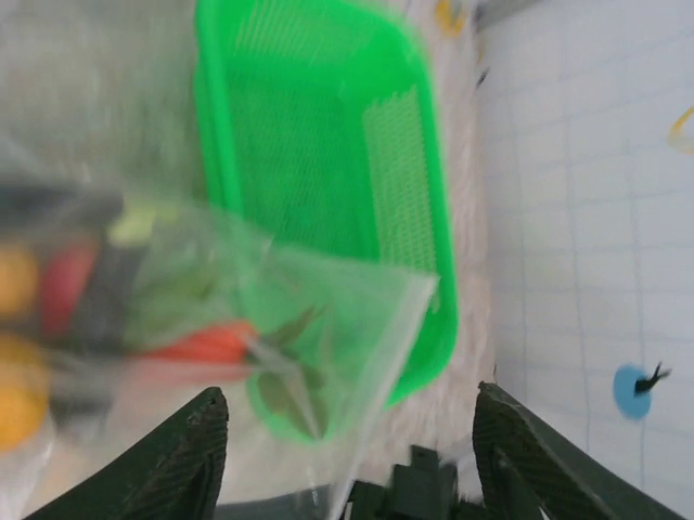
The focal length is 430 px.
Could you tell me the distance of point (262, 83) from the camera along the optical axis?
0.42 metres

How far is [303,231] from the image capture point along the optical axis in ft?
1.48

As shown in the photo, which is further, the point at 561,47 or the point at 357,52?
the point at 561,47

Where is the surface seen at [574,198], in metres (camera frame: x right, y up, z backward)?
(0.375, 0.104, -0.692)

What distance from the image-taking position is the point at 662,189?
60.7cm

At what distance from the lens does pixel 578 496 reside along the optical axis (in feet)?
0.18

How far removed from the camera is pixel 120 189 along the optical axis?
33.4 cm

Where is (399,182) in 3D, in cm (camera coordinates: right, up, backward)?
(6.2, 9.1, -48.7)

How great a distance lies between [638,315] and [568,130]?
0.31 metres

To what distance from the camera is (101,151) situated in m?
0.33

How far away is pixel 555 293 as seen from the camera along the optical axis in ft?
2.35

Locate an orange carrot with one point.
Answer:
(207, 345)

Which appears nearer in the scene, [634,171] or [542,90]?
[634,171]

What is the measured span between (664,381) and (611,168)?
32.6 centimetres

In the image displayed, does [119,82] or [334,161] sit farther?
[334,161]

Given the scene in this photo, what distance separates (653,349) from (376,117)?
52.8cm

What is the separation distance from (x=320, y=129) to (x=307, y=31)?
103 mm

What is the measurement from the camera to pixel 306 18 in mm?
381

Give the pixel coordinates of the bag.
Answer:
(326,314)
